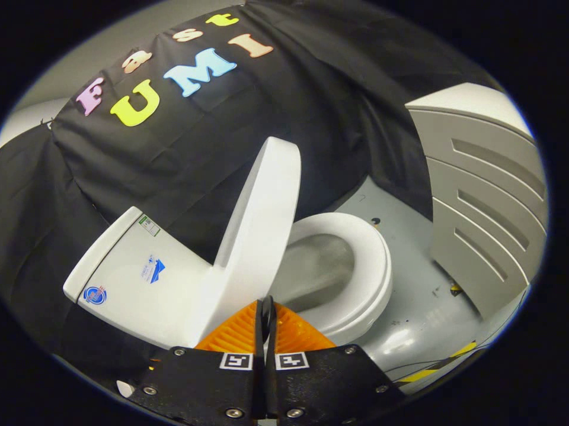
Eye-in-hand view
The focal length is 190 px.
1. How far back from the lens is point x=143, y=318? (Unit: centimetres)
about 25.1 centimetres
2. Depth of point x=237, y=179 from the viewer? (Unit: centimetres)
about 98.8 centimetres
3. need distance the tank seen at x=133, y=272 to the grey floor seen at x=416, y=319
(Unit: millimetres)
about 773 millimetres
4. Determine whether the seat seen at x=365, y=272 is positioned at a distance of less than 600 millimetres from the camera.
yes
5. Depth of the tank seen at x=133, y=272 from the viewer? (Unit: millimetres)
about 305 millimetres
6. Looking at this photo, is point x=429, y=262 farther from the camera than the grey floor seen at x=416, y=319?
yes
